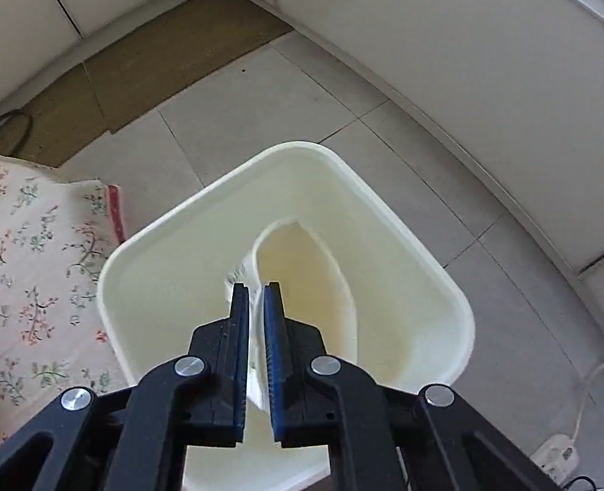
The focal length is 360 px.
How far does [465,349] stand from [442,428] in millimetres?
169

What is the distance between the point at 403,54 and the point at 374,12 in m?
0.074

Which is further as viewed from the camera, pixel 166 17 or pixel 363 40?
pixel 166 17

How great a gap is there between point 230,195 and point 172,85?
22.80 inches

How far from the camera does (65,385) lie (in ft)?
0.754

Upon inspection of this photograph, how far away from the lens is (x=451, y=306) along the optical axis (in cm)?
22.9

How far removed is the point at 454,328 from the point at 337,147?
1.435 feet

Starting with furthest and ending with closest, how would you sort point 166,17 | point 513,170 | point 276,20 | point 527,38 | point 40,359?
point 166,17 → point 276,20 → point 513,170 → point 527,38 → point 40,359

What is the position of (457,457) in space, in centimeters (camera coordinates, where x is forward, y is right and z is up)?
(5.5, 3.0, -4.0)

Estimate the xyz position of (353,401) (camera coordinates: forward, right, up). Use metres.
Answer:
(0.070, 0.011, -0.032)

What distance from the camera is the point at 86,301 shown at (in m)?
0.257

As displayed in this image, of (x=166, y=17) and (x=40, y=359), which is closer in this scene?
(x=40, y=359)

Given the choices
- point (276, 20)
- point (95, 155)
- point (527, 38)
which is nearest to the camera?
point (527, 38)

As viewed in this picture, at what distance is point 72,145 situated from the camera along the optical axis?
0.694m

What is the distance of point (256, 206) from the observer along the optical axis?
305 millimetres

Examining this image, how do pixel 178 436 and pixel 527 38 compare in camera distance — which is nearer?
pixel 178 436

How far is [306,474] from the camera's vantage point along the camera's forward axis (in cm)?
19.5

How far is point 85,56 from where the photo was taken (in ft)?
2.632

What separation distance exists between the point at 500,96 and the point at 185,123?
0.572 meters

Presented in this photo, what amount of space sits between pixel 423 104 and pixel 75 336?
519mm

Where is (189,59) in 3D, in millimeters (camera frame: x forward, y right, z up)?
(749, -259, 439)

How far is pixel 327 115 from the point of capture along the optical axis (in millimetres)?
635

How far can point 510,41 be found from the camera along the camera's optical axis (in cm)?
28.2
